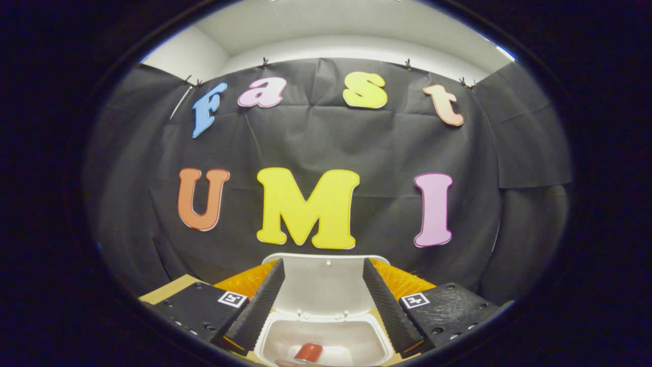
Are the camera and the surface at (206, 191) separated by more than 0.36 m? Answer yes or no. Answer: yes
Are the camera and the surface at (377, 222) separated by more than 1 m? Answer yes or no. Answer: no
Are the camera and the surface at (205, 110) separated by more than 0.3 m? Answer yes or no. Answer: yes
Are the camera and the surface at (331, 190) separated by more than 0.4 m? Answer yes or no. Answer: yes
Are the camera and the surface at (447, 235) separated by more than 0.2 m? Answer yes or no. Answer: yes
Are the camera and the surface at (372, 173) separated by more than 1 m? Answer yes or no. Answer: no
